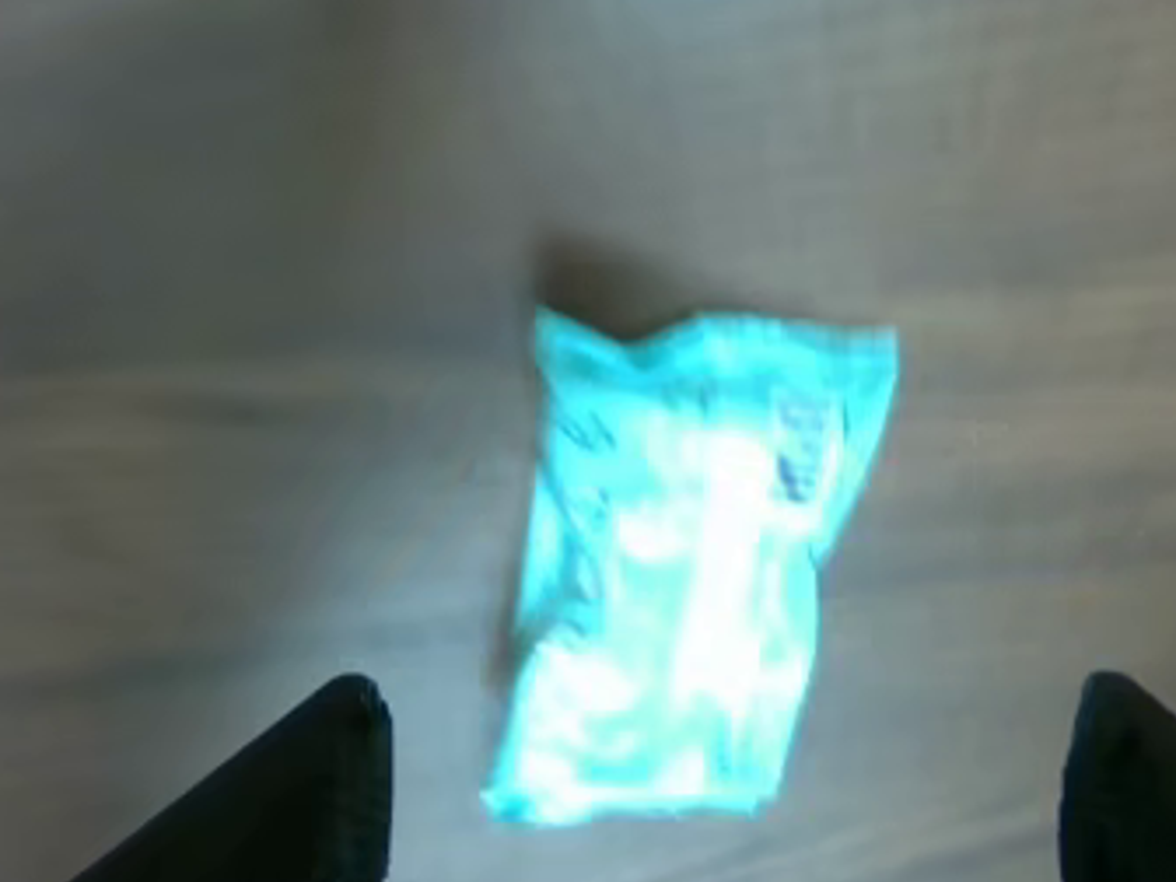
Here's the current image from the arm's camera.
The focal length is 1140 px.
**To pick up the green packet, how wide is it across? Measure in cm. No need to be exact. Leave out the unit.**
7

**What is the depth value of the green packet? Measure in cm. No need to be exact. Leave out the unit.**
25

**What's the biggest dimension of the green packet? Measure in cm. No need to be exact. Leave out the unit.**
12

